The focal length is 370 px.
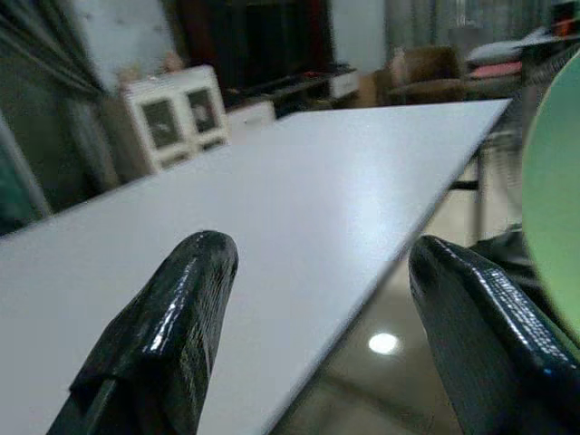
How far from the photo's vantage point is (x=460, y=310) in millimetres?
74

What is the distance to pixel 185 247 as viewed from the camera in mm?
85

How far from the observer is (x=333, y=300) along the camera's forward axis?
34.8 centimetres

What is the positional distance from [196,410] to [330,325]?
25.6 cm

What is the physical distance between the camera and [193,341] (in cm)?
6.8

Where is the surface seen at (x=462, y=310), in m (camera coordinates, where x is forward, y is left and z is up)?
(0.073, -0.034, -0.018)

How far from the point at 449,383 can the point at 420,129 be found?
83.6 centimetres

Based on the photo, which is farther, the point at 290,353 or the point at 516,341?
the point at 290,353

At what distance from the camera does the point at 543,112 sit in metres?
0.179

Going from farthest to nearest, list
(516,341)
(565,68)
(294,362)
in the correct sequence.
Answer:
(294,362)
(565,68)
(516,341)

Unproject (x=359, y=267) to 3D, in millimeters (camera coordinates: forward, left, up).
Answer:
(390, -69, -52)

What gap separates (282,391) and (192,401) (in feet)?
0.703

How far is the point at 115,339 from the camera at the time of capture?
61 mm

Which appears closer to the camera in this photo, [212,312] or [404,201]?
[212,312]

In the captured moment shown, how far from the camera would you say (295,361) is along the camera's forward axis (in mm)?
287

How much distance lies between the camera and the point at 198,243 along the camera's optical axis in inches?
3.47

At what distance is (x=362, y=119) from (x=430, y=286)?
1014 mm
